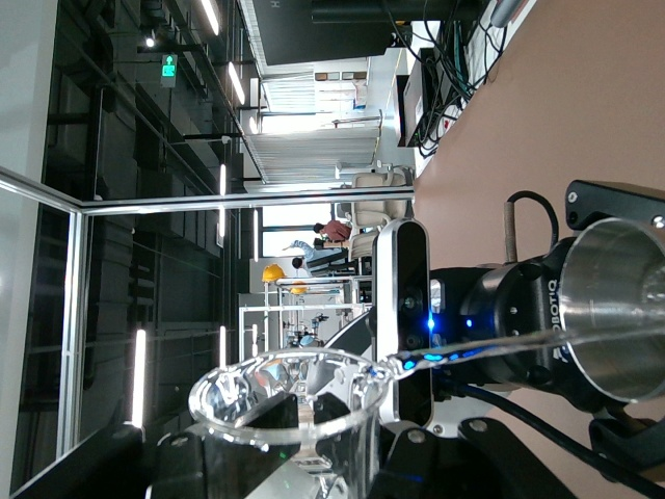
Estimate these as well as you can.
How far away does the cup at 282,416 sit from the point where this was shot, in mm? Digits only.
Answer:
131
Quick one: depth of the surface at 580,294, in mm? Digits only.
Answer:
162
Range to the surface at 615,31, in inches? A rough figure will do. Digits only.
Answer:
16
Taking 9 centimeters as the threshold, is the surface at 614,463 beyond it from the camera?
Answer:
Yes
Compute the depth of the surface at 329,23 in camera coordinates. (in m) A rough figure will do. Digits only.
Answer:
0.90
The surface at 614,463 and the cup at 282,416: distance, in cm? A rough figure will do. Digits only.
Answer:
13
